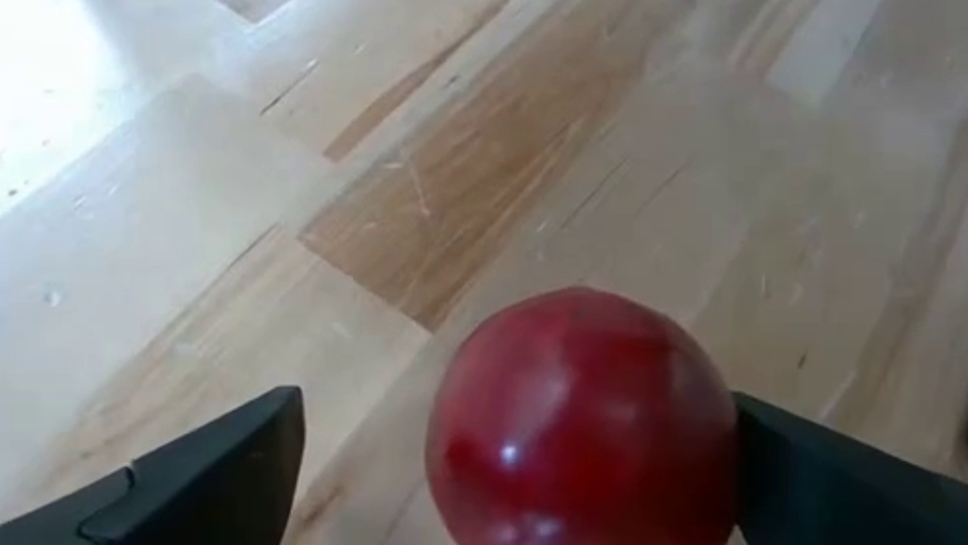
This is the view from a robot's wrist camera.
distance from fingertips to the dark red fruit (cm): 3
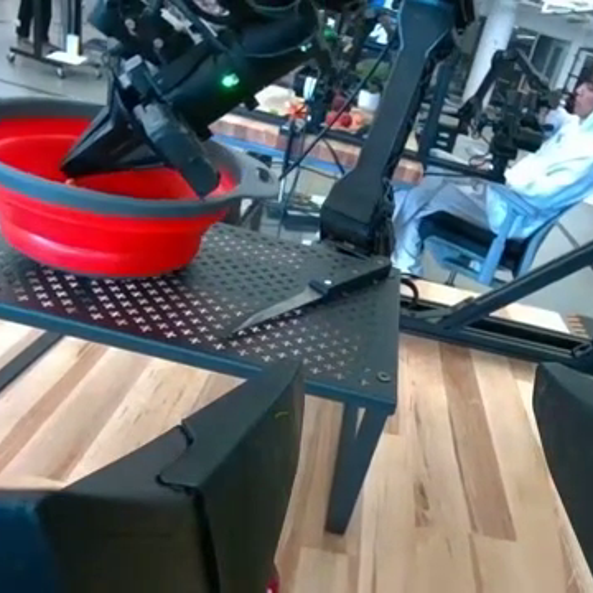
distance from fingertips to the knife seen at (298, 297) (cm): 31
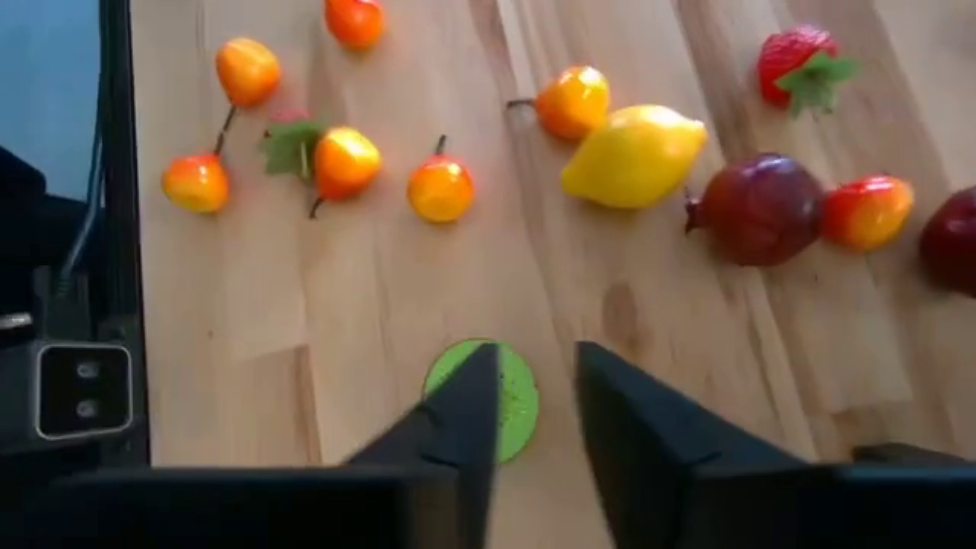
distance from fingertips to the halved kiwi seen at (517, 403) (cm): 9
